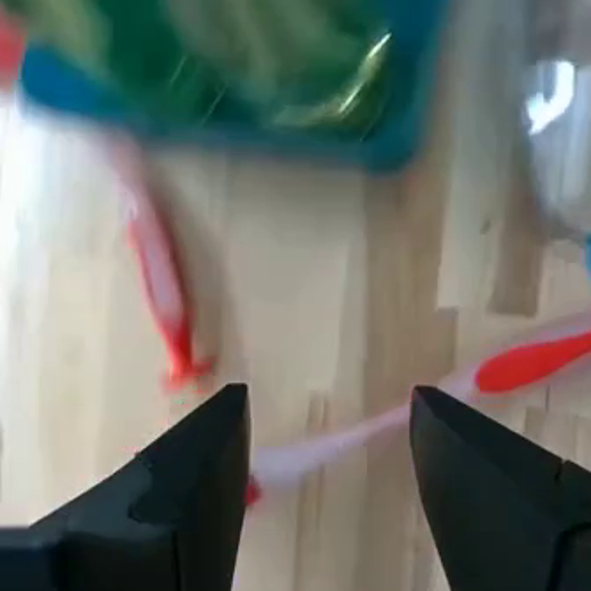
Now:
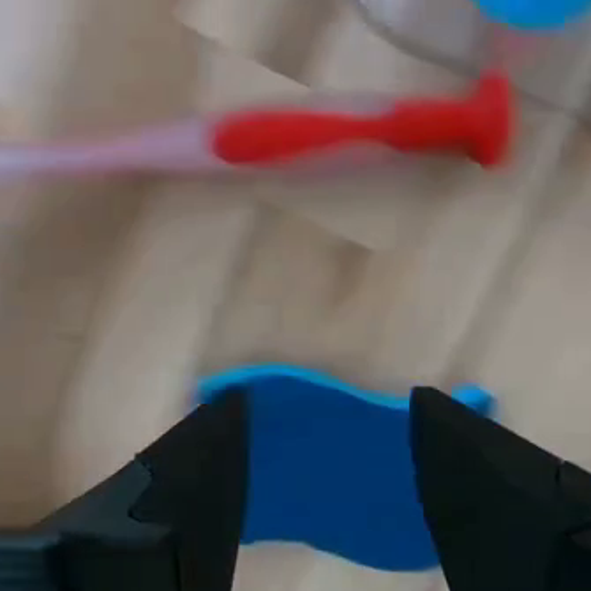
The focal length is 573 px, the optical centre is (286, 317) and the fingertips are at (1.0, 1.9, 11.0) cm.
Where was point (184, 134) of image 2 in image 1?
[456, 382]
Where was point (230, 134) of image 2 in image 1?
[489, 375]
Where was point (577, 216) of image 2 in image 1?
out of view
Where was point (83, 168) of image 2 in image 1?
[396, 426]
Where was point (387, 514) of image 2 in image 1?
out of view
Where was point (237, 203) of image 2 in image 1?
[510, 417]
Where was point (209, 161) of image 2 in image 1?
[480, 395]
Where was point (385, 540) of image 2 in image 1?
out of view
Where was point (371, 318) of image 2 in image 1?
out of view
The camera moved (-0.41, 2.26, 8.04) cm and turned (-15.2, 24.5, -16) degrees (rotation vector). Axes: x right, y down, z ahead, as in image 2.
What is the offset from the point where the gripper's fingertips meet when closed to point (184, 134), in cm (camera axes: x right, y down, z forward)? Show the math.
Match in image 1: (456, 382)
Lens distortion: small
Without the rotation = (456, 382) rotated by (15.2, -24.5, 16) degrees = (205, 238)
Parallax in y = 238 - 134 = 104 px
Pixels from centre = 238 - 317 = -79 px
Depth = (focal length × move down - pixels from centre × move ahead) / parallax = (573 × 2.26 - (-79) × 8.04) / 104 = (1294.98 - (-635.16)) / 104 = 1930.14 / 104 = 18.6 cm
Right of the camera = (x - centre x) × depth / focal length = (184 - 286) × 18.6 / 573 = -3.3 cm
Down from the camera = (y - centre y) × depth / focal length = (134 - 317) × 18.6 / 573 = -5.9 cm
Offset = (right, down, depth) - fingertips = (-3.3, -5.9, 18.6) - (1.0, 1.9, 11.0) = (-4.3, -7.8, 7.6) cm
Would closing now pinch that exact spot? no
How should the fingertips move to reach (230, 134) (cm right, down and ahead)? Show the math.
Match in image 1: (489, 375)
Lens distortion: small
Without the rotation = (489, 375) rotated by (15.2, -24.5, 16) degrees = (236, 240)
Parallax in y = 240 - 134 = 106 px
Pixels from centre = 240 - 317 = -77 px
Depth = (focal length × move down - pixels from centre × move ahead) / parallax = (573 × 2.26 - (-77) × 8.04) / 106 = (1294.98 - (-619.08)) / 106 = 1914.06 / 106 = 18.1 cm
Right of the camera = (x - centre x) × depth / focal length = (230 - 286) × 18.1 / 573 = -1.8 cm
Down from the camera = (y - centre y) × depth / focal length = (134 - 317) × 18.1 / 573 = -5.8 cm
Offset = (right, down, depth) - fingertips = (-1.8, -5.8, 18.1) - (1.0, 1.9, 11.0) = (-2.8, -7.7, 7.1) cm
Would closing now pinch that exact spot? no
